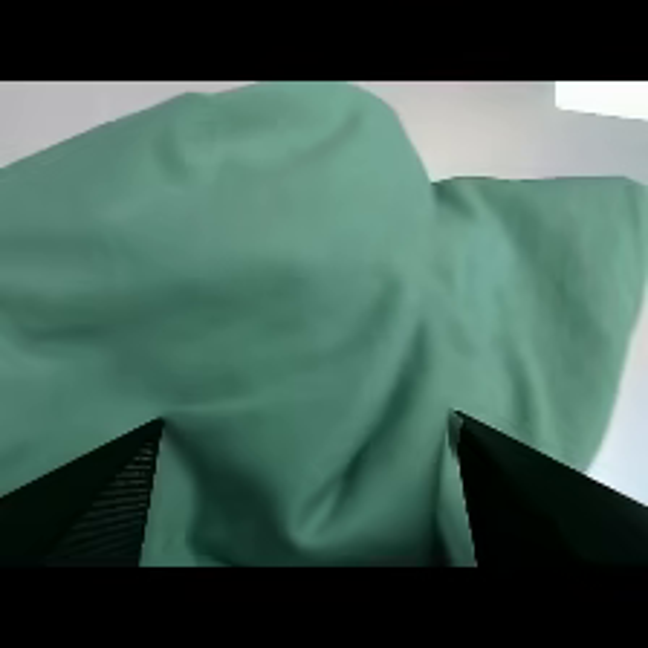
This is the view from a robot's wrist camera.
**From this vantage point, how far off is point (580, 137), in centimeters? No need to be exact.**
33 cm

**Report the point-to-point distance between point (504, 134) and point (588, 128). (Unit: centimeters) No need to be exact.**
4 cm

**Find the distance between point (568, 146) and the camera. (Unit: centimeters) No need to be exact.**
32 cm

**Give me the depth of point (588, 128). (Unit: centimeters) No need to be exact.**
33 cm

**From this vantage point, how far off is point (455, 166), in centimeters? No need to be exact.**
32 cm

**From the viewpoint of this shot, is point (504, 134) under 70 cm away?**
yes

